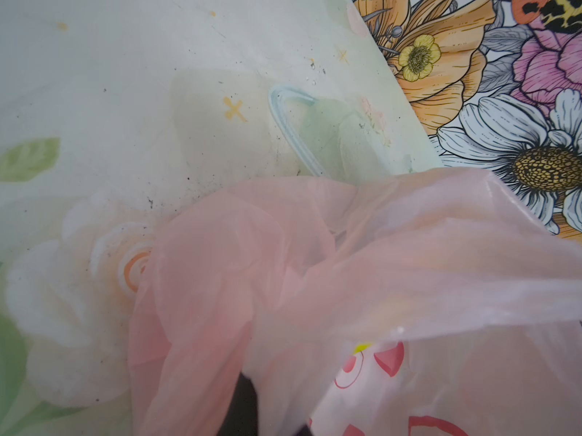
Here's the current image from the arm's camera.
(1) How much deeper does point <294, 66> sit in the image than point <19, 71> (cm)? No need to be exact.
Solution: ~15 centimetres
(2) Tell me which of point <282, 137> and point <333, 95> sits nearer to the lens.
Solution: Point <282, 137>
(3) How far is point <268, 168> from me, looking through this camera (cm)? No need to be exact.
Solution: ~21 centimetres
(4) Find the depth of point <469, 76>. Answer in cm. No need to be exact.
Solution: ~41 centimetres
